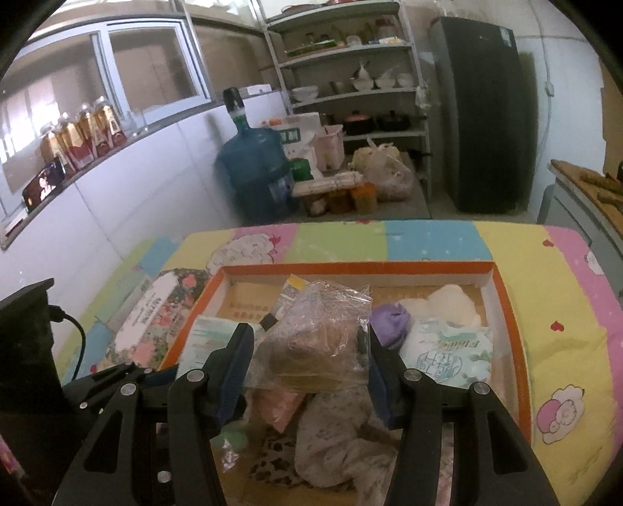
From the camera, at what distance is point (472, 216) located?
4.969 feet

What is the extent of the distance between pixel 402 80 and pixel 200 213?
1.577 metres

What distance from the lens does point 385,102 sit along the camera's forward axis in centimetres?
150.6

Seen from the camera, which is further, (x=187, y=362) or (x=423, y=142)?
(x=423, y=142)

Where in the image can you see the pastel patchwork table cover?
(545, 280)

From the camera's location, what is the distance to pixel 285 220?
38.97 inches

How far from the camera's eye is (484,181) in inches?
51.96

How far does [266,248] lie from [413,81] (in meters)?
1.729

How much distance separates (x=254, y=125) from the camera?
113.0cm

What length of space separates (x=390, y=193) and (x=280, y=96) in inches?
48.44

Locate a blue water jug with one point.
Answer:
(253, 175)

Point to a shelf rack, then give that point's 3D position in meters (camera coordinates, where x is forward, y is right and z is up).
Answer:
(351, 78), at (1.358, 0.330, 1.396)

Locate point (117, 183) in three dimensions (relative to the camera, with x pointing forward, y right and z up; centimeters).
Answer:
(48.3, -52.4, 22.9)

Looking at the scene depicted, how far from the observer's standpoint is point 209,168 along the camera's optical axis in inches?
33.50

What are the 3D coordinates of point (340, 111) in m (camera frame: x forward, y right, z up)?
(1.642, 0.272, 1.259)

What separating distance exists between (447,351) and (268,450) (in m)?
0.121

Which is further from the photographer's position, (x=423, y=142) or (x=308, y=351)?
(x=423, y=142)

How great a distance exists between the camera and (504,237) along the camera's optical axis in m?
0.233

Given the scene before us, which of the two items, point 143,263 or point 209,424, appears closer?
point 209,424

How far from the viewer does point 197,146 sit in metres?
0.775

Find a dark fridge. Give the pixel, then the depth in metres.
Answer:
(483, 113), 1.001 metres

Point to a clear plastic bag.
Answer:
(319, 339)
